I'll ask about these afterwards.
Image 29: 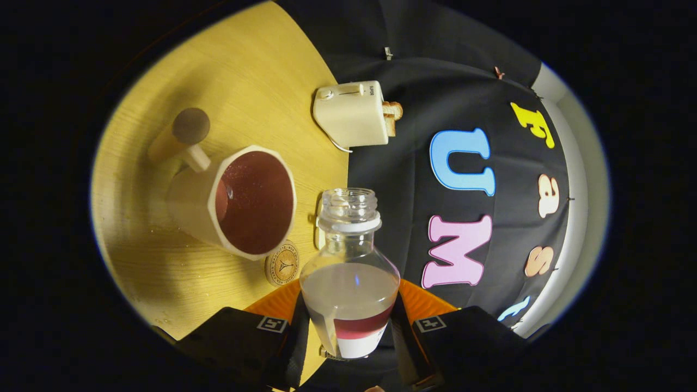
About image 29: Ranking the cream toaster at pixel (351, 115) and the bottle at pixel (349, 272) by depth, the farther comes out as the cream toaster.
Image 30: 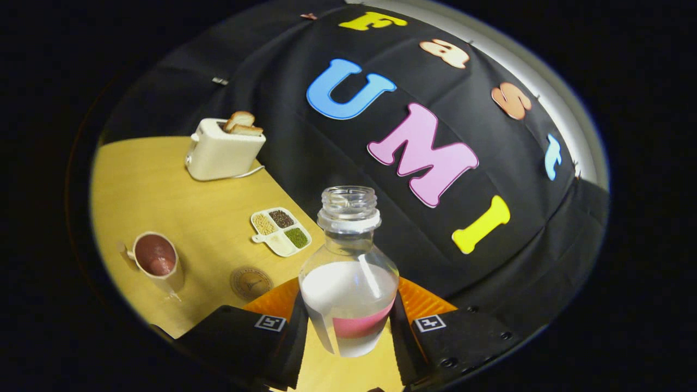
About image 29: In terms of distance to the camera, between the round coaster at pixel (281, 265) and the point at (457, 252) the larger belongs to the point at (457, 252).
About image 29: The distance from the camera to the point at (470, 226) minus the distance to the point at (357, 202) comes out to 0.53 metres.
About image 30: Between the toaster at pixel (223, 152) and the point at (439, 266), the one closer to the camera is the toaster at pixel (223, 152).
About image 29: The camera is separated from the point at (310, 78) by 0.34 metres.
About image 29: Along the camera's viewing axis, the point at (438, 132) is 0.65 metres out.
